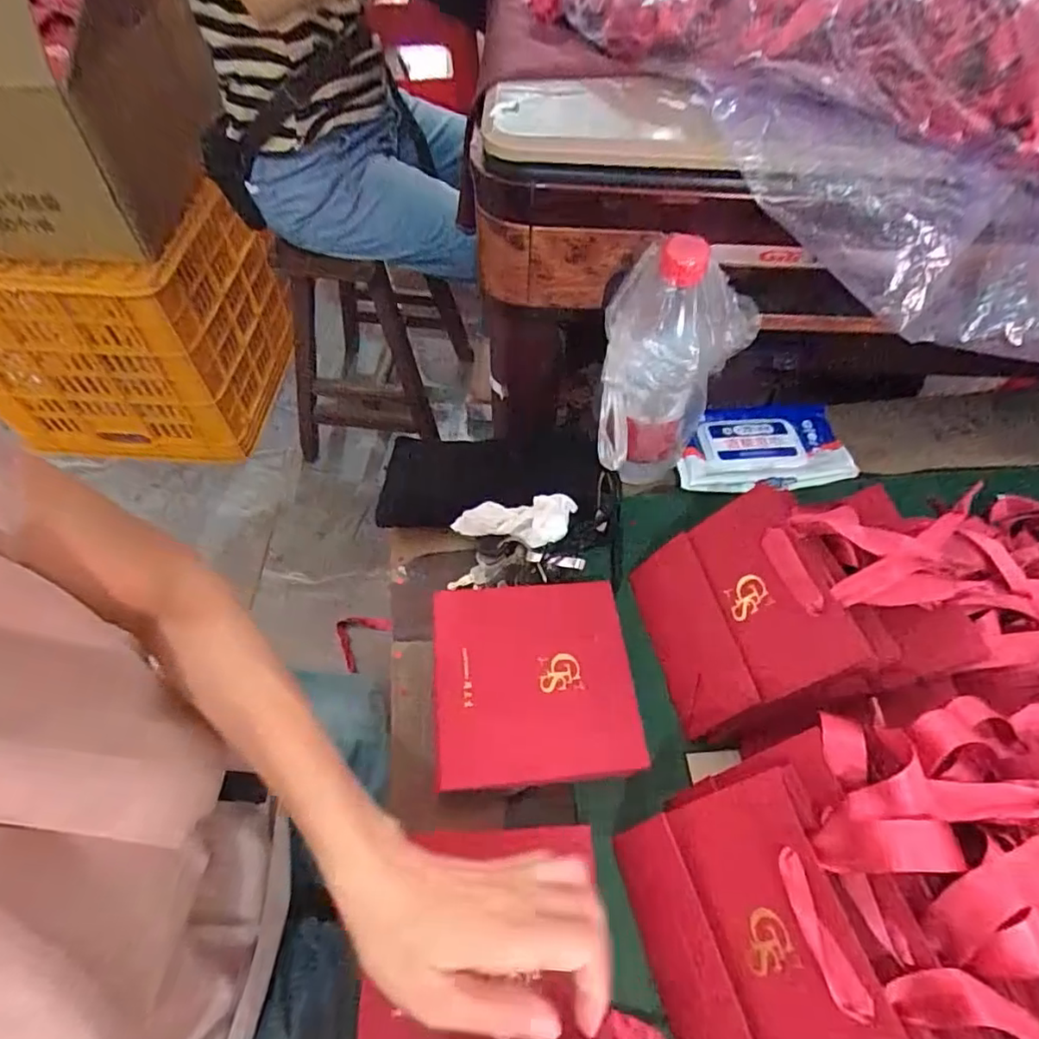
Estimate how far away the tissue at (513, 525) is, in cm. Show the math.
Edge pixels: (450, 527), (576, 512)
Actual span: about 10.6 cm
Span in pixels = sqrt((576 - 450)^2 + (527 - 512)^2) = 127 px
Focal length: about 590 px
Depth = focal length * actual span / span in pixels = 590 * 10.6 / 127 = 49.2 cm
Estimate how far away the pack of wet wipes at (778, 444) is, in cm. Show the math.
Edge pixels: (675, 468), (851, 456)
Actual span: about 17.1 cm
Span in pixels = sqrt((851 - 675)^2 + (468 - 456)^2) = 176 px
Depth = focal length * actual span / span in pixels = 590 * 17.1 / 176 = 57.3 cm
